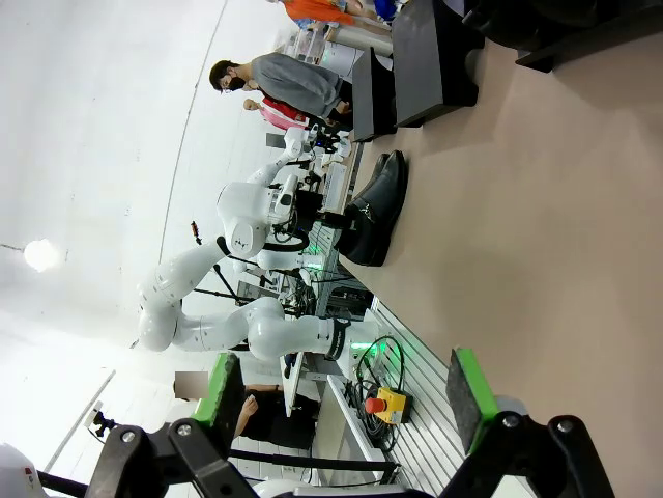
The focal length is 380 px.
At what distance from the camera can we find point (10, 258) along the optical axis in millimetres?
3753

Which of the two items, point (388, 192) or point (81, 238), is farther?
point (81, 238)

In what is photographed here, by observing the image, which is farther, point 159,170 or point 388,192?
point 159,170

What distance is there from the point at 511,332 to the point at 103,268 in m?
4.934

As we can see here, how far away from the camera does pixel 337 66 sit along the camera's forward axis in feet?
12.432

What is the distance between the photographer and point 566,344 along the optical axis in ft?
1.004

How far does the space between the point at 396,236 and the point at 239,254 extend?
365 mm

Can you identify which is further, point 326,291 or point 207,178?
point 207,178

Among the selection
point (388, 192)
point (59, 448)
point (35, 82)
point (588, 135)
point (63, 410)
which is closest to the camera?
point (588, 135)

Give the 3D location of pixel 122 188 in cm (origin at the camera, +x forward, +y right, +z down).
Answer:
(413.5, -261.7, -84.9)

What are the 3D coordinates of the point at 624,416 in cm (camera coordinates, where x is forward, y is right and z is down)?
(21.7, 23.5, 12.9)

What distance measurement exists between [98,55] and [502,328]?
5.400m

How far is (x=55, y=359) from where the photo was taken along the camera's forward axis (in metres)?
3.062

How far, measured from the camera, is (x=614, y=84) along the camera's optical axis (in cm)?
27.4

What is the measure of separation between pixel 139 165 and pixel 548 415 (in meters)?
4.832

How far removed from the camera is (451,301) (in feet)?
1.760

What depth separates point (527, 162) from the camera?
0.416 m

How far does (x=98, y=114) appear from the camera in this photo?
12.756 ft

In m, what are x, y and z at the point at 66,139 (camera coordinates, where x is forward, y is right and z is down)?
(3.804, -3.409, -1.498)

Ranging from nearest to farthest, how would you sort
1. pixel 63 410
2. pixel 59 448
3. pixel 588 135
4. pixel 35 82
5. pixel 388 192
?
pixel 588 135 < pixel 388 192 < pixel 59 448 < pixel 63 410 < pixel 35 82

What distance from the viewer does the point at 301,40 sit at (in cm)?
431.2

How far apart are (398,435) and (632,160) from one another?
815 mm

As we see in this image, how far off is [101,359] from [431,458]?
12.713ft
